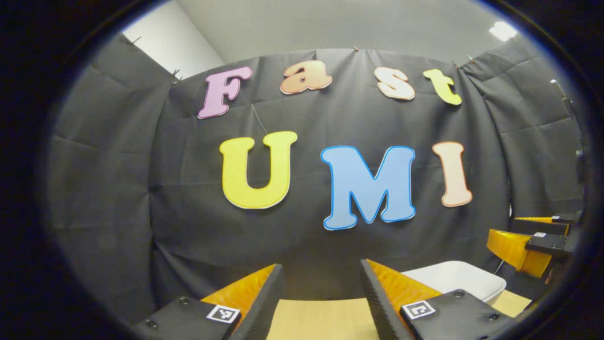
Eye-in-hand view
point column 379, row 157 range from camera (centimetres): 69.8
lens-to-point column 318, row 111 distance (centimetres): 78.6
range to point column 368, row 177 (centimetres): 67.6
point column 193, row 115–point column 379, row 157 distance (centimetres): 101.2
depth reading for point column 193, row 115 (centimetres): 88.6
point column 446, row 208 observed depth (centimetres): 61.0
